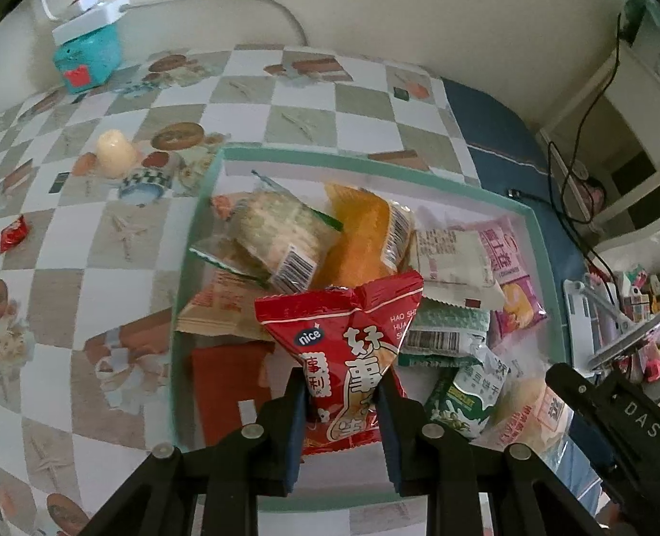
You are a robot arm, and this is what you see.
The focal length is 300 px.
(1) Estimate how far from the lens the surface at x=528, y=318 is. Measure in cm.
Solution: The surface at x=528, y=318 sits about 18.7 centimetres away.
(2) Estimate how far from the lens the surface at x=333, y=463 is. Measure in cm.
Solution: The surface at x=333, y=463 sits about 15.3 centimetres away.
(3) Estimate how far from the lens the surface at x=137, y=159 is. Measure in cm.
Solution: The surface at x=137, y=159 sits about 21.2 centimetres away.
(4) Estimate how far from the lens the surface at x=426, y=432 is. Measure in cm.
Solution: The surface at x=426, y=432 sits about 6.8 centimetres away.
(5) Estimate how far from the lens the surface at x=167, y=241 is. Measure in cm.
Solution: The surface at x=167, y=241 sits about 19.0 centimetres away.
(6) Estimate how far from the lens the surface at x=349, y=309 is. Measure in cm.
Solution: The surface at x=349, y=309 sits about 8.8 centimetres away.
